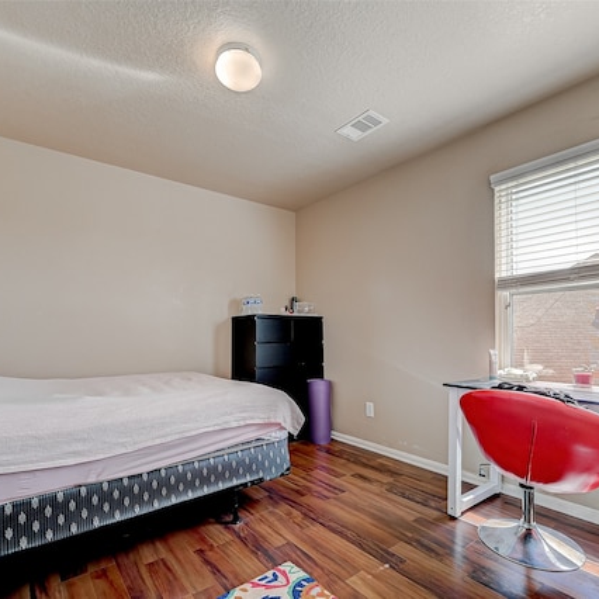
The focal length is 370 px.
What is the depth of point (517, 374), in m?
2.309
